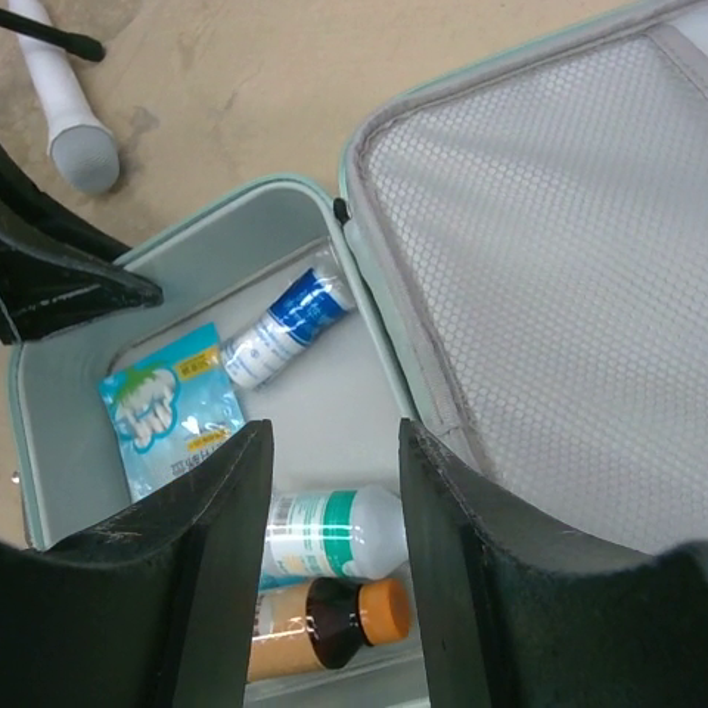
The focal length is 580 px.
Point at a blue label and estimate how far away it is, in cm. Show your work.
Position in the image: (304, 310)
Endpoints: (284, 330), (328, 289)
Size in pixels = sqrt((328 - 284)**2 + (330 - 289)**2) = 60 px
Real size ~ 3.3 cm
Distance from the camera = focal length * real size / size in pixels = 580 * 3.3 / 60 = 31.9 cm
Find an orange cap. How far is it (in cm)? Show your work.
Position in the image: (382, 608)
Endpoints: (378, 581), (390, 641)
Size in pixels = sqrt((390 - 378)**2 + (641 - 581)**2) = 61 px
Real size ~ 2.9 cm
Distance from the camera = focal length * real size / size in pixels = 580 * 2.9 / 61 = 27.6 cm
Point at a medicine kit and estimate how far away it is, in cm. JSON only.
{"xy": [559, 229], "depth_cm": 23.5}
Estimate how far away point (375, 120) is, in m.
0.254
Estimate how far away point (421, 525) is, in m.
0.109
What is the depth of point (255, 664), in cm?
29.1
